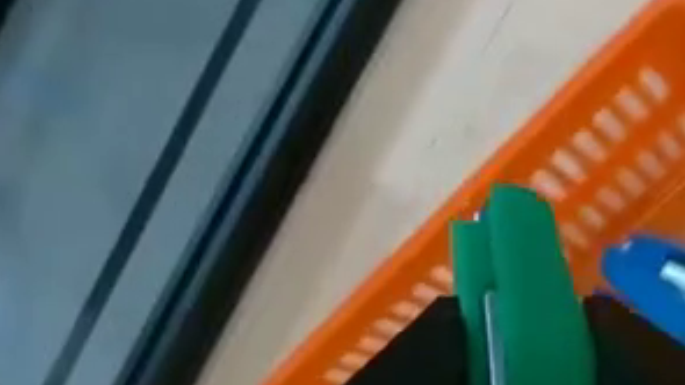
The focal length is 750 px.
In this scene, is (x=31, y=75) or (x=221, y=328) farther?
(x=31, y=75)

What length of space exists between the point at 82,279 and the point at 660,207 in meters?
1.791

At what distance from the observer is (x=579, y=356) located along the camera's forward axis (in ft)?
0.265

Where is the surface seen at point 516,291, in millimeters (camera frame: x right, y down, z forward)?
(20, 11, 85)

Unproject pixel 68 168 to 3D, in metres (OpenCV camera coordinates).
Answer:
(-0.679, -0.060, 2.008)

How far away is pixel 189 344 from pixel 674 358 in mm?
240

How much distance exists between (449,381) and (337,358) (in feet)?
0.420

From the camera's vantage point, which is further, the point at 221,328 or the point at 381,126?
the point at 221,328

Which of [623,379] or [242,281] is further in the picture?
[242,281]

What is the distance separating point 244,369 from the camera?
290mm

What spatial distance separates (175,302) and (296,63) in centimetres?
10.5

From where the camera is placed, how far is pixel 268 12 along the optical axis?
1665 millimetres

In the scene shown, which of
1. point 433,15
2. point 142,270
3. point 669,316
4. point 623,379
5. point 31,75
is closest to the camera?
point 623,379

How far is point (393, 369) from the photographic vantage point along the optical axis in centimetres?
7.9

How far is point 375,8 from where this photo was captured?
282mm

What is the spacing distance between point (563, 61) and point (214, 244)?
0.147m

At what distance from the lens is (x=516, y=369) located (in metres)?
0.080

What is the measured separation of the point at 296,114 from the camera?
11.18 inches

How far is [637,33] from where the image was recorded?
15.9 cm

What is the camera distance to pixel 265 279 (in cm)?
29.4

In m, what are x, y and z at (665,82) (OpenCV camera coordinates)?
(0.077, -0.026, 0.171)

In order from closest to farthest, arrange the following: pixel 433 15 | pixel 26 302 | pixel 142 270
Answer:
pixel 433 15
pixel 142 270
pixel 26 302
